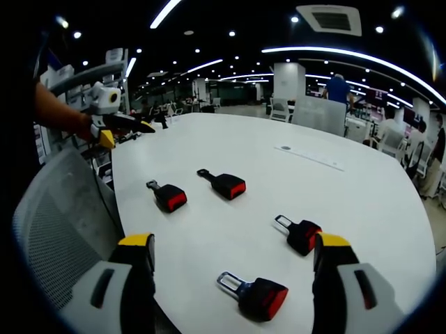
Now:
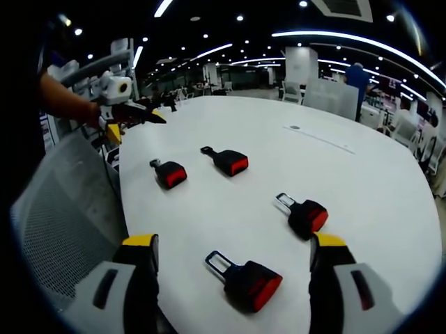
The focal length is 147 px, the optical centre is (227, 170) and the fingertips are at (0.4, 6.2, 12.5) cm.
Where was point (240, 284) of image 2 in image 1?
[252, 298]
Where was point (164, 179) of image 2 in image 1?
[165, 203]
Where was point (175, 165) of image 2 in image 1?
[174, 188]
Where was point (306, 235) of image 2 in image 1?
[304, 252]
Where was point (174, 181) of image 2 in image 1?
[175, 205]
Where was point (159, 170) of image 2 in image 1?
[158, 193]
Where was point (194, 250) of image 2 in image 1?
[204, 272]
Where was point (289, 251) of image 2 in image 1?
[291, 267]
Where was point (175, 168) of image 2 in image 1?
[175, 191]
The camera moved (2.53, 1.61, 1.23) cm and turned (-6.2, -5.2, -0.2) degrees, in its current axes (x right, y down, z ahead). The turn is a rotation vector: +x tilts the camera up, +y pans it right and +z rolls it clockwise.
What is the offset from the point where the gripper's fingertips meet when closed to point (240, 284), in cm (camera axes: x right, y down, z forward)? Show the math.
In image 1: (252, 298)
Lens distortion: too large to triangulate
Depth by eye ≈ 11.0 cm
Right of the camera ≈ 1.2 cm
Down from the camera ≈ 10.9 cm
From the fingertips = (right, down, depth) - fingertips = (1.2, 10.9, 11.0) - (0.4, 6.2, 12.5) = (0.8, 4.7, -1.5) cm
Between the fingers? no
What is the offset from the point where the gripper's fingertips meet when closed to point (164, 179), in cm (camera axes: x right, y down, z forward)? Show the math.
In image 1: (165, 203)
Lens distortion: small
With the camera's turn undone = (165, 203) rotated by (6.2, 5.2, 0.2) degrees = (181, 186)
Parallax in x = 181 - 164 = 17 px
Pixels from centre = 181 - 227 = -46 px
Depth = (focal length · move right - pixels from centre · move ahead) / parallax = (147 · 2.53 - (-46) · 1.23) / 17 = (371.91 - (-56.58)) / 17 = 428.49 / 17 = 25.2 cm
Right of the camera ≈ -11.5 cm
Down from the camera ≈ 1.7 cm
From the fingertips = (right, down, depth) - fingertips = (-11.5, 1.7, 25.2) - (0.4, 6.2, 12.5) = (-11.9, -4.5, 12.7) cm
Between the fingers? no
